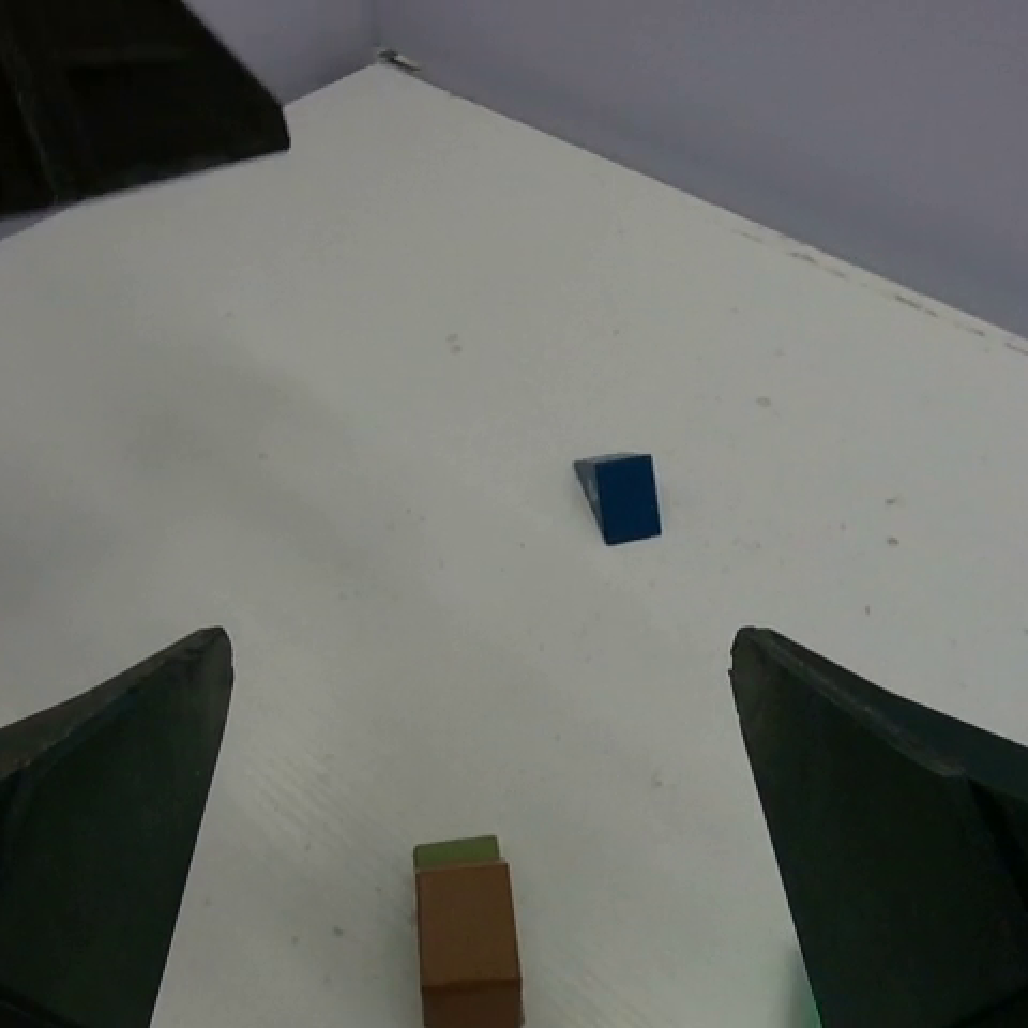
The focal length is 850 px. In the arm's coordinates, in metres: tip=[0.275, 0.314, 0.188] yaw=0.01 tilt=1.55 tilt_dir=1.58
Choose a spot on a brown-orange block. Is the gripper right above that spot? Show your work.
Brown-orange block: pixel (467, 926)
Where the gripper would land: (487, 877)
Gap right in the image ≈ -0.005 m
Gap up in the image ≈ -0.015 m
Image right, in the arm's axes = (cos(yaw), sin(yaw)) = (cos(0.01), sin(0.01)) = (1.000, 0.010)
Image up, in the arm's axes = (-sin(yaw), cos(yaw)) = (-0.010, 1.000)
Move = gap right × image right + gap up × image up = -0.005 × (1.000, 0.010) + (-0.015) × (-0.010, 1.000) = (-0.005, -0.015) m
New position = tip + move = (0.275, 0.314) + (-0.005, -0.015) = (0.270, 0.299) m
Distance to move = √((-0.005)² + (-0.015)²) = 0.016 m
Lined up (within 0.02 m)? 0.016 < 0.02, so yes
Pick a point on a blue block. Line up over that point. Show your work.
Blue block: pixel (620, 480)
Where the gripper would land: (487, 877)
Gap right in the image ≈ 0.063 m
Gap up in the image ≈ 0.195 m
Image right, in the arm's axes = (cos(yaw), sin(yaw)) = (cos(0.01), sin(0.01)) = (1.000, 0.010)
Image up, in the arm's axes = (-sin(yaw), cos(yaw)) = (-0.010, 1.000)
Move = gap right × image right + gap up × image up = 0.063 × (1.000, 0.010) + 0.195 × (-0.010, 1.000) = (0.061, 0.196) m
New position = tip + move = (0.275, 0.314) + (0.061, 0.196) = (0.336, 0.510) m
Distance to move = √(0.061² + 0.196²) = 0.205 m
Lined up before moving (within 0.02 m)? 0.205 ≥ 0.02, so no
